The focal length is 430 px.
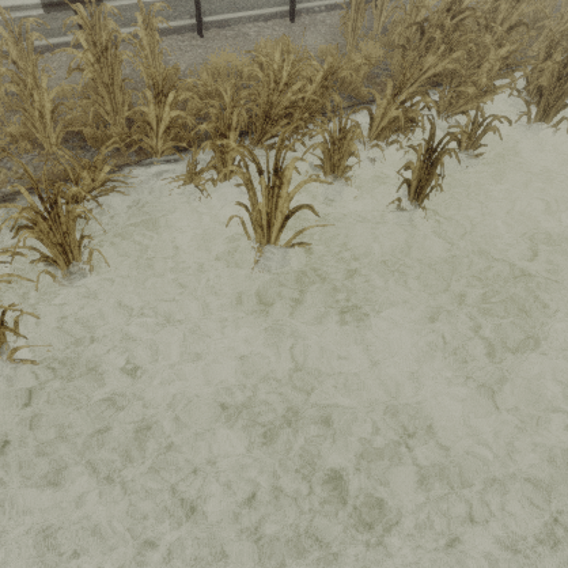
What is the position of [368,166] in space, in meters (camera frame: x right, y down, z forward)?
(1.30, -1.83, 6.53)

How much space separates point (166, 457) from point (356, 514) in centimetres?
160

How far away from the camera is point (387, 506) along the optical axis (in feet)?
12.1

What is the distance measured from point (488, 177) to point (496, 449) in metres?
4.20

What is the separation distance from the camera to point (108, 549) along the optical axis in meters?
3.38

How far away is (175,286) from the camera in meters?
4.97

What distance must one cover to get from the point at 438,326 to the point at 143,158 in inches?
163

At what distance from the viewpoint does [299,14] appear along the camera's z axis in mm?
8543

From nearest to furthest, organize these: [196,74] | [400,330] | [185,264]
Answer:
1. [400,330]
2. [185,264]
3. [196,74]

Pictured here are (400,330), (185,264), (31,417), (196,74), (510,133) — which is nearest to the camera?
(31,417)

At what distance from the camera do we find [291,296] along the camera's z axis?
4962 millimetres

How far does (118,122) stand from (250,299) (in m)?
2.99

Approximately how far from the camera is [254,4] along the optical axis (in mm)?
8503

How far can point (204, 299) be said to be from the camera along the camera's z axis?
4875mm

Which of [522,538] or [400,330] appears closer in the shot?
[522,538]

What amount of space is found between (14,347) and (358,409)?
3.13 m

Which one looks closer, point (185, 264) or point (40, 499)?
point (40, 499)

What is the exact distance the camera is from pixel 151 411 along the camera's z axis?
13.2 feet

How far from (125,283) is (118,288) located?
99mm

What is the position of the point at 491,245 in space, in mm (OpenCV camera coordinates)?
(2670, -528, 5635)

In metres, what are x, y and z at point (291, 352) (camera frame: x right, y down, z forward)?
(0.07, 0.67, 4.52)

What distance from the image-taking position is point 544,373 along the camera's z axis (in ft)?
14.8
